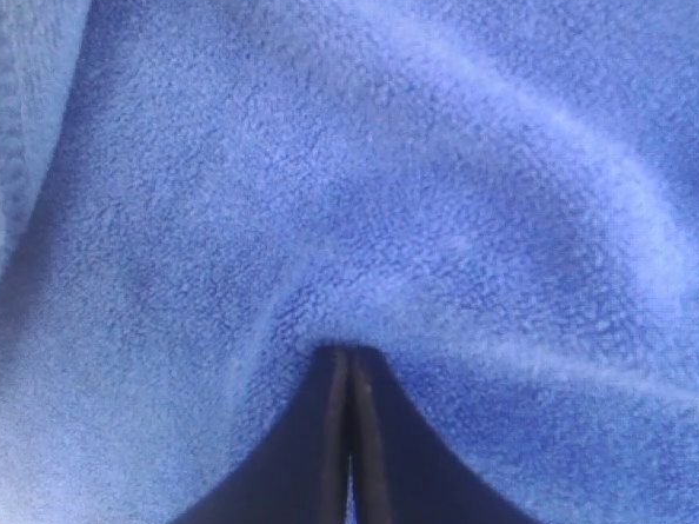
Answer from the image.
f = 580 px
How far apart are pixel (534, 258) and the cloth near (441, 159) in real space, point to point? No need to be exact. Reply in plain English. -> 24 mm or so.
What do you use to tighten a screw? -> A screwdriver
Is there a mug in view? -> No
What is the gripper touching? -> Blue fabric
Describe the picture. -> A close-up of soft, rumpled blue fabric with raised folds, with the dark gripper fingers at the bottom.
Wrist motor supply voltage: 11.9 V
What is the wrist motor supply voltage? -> The wrist motor supply voltage is 11.9 V.
